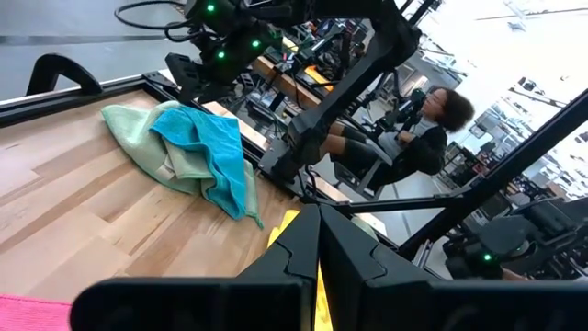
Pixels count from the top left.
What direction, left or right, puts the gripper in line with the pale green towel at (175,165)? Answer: Left, no doubt.
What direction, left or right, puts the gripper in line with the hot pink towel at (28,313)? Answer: Left, no doubt.
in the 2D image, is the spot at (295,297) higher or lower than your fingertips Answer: The spot at (295,297) is lower in the 2D image.
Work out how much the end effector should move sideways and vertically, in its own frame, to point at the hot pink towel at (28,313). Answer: It's 24.3 cm left and 15.2 cm down in the gripper's frame.
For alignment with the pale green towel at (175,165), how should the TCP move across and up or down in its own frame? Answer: Move 19.9 cm left and 9.9 cm down.
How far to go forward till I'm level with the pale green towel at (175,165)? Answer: Close to 33.5 cm.
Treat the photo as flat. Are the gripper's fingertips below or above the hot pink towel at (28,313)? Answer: In the photo, the gripper's fingertips are above the hot pink towel at (28,313).
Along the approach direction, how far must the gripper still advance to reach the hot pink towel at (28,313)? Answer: Roughly 10.0 cm.
